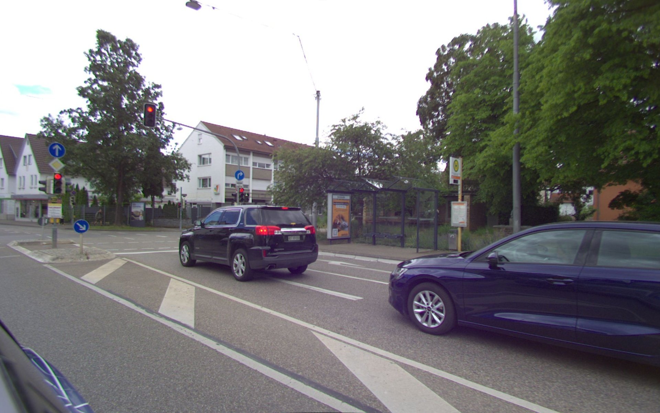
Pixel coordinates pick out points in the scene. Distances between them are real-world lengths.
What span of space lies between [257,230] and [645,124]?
11143 millimetres

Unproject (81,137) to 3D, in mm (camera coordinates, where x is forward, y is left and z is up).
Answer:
(30306, 21502, 5850)

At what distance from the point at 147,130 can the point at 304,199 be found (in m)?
22.0

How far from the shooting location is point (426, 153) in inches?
736

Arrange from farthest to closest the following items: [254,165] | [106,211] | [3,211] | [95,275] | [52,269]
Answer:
1. [3,211]
2. [254,165]
3. [106,211]
4. [52,269]
5. [95,275]

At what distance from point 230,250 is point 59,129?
1217 inches

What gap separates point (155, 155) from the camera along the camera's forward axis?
112ft

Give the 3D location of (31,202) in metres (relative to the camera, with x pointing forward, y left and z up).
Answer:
(43.84, 37.47, 0.37)

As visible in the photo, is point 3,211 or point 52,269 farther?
point 3,211

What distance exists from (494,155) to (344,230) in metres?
9.81

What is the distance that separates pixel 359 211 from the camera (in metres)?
19.5

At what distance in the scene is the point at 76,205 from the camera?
110 ft

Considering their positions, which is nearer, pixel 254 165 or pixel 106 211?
pixel 106 211

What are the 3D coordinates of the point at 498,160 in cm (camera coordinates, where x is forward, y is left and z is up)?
(2020, -1025, 254)

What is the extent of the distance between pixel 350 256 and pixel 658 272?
9.79m

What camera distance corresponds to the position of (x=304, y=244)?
25.2 feet

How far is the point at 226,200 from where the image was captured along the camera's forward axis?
4208 centimetres

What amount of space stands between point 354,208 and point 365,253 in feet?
10.4

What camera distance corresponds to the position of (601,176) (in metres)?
14.3

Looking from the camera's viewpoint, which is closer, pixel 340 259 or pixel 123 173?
pixel 340 259

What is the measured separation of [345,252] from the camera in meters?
13.9

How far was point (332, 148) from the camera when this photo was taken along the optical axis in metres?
17.5

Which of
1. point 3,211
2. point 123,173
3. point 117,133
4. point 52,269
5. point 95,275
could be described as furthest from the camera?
point 3,211
